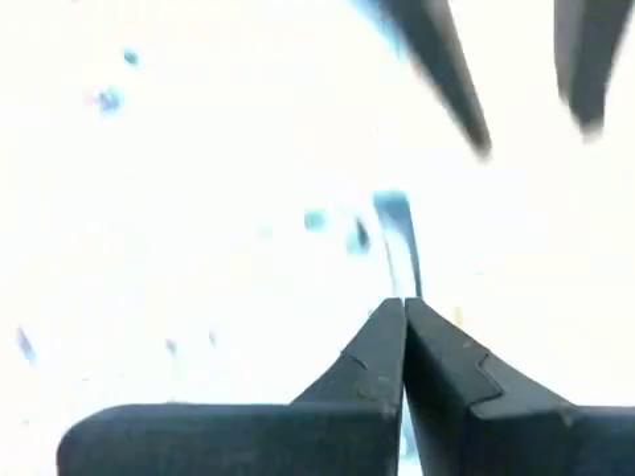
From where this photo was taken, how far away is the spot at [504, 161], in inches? 7.6 inches or so.
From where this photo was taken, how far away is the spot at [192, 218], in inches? 9.2 inches or so.
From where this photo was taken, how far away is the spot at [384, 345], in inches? 3.0 inches or so.
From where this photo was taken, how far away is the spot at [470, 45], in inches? 8.7 inches or so.
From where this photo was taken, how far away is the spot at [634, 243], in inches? 6.5 inches or so.
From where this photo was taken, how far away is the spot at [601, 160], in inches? 7.1 inches or so.
